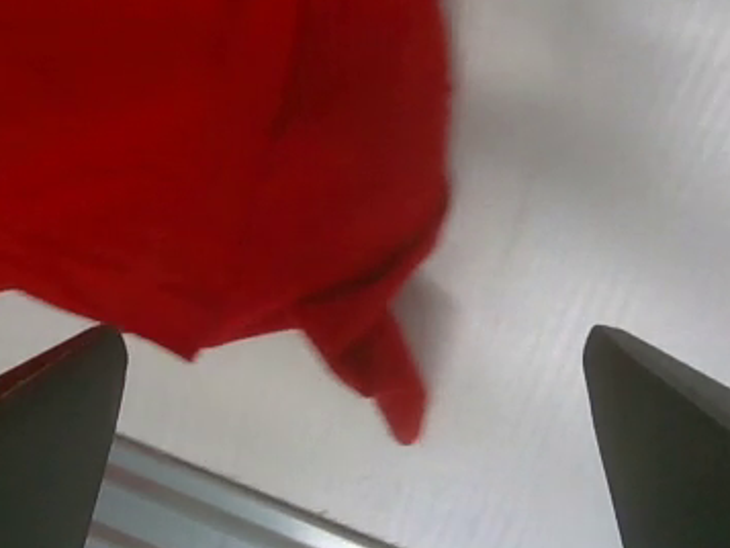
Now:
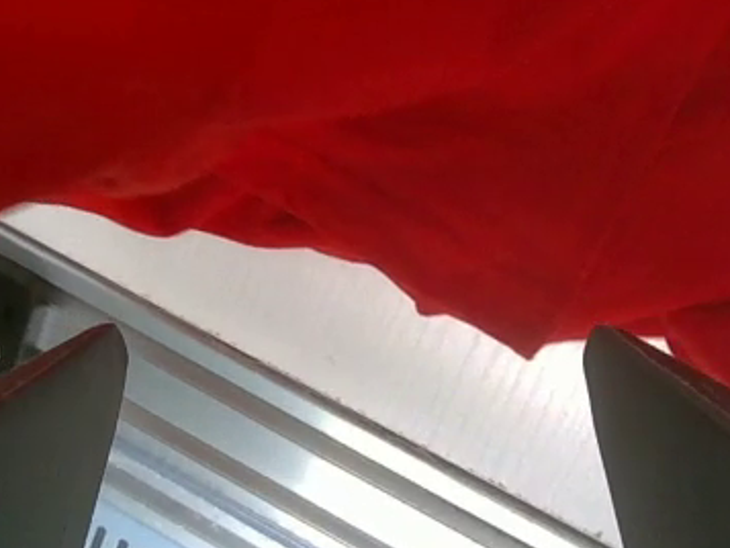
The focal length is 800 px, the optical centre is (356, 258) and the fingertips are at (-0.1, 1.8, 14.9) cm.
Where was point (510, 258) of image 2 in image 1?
[167, 277]
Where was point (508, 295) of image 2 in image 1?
[170, 309]
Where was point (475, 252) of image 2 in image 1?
[140, 275]
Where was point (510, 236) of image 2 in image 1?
[166, 257]
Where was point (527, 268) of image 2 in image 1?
[180, 284]
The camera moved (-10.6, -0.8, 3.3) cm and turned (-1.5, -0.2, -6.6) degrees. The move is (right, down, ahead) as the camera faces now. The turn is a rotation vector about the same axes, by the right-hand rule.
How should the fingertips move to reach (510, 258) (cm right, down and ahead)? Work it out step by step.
Match in image 1: (167, 277)
Lens distortion: small
Corrected for the turn = (167, 277) rotated by (1.5, 0.2, 6.6) degrees = (170, 234)
Parallax in x = 170 - 510 = -340 px
Pixels from centre = 170 - 356 = -186 px
Depth = (focal length · move right - pixels from centre · move ahead) / parallax = (800 · (-10.6) - (-186) · 3.3) / (-340) = (-8480 - (-613.8)) / (-340) = -7866.2 / (-340) = 23.1 cm
Right of the camera = (x - centre x) · depth / focal length = (510 - 356) · 23.1 / 800 = 4.4 cm
Down from the camera = (y - centre y) · depth / focal length = (258 - 258) · 23.1 / 800 = 0.0 cm
Offset = (right, down, depth) - fingertips = (4.4, 0.0, 23.1) - (-0.1, 1.8, 14.9) = (4.5, -1.8, 8.2) cm
Is that point where the fingertips would close? no
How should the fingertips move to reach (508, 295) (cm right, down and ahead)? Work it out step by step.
Match in image 1: (170, 309)
Lens distortion: small
Corrected for the turn = (170, 309) rotated by (1.5, 0.2, 6.6) degrees = (170, 267)
Parallax in x = 170 - 508 = -338 px
Pixels from centre = 170 - 356 = -186 px
Depth = (focal length · move right - pixels from centre · move ahead) / parallax = (800 · (-10.6) - (-186) · 3.3) / (-338) = (-8480 - (-613.8)) / (-338) = -7866.2 / (-338) = 23.3 cm
Right of the camera = (x - centre x) · depth / focal length = (508 - 356) · 23.3 / 800 = 4.4 cm
Down from the camera = (y - centre y) · depth / focal length = (295 - 258) · 23.3 / 800 = 1.1 cm
Offset = (right, down, depth) - fingertips = (4.4, 1.1, 23.3) - (-0.1, 1.8, 14.9) = (4.5, -0.7, 8.4) cm
Is that point where the fingertips would close? no
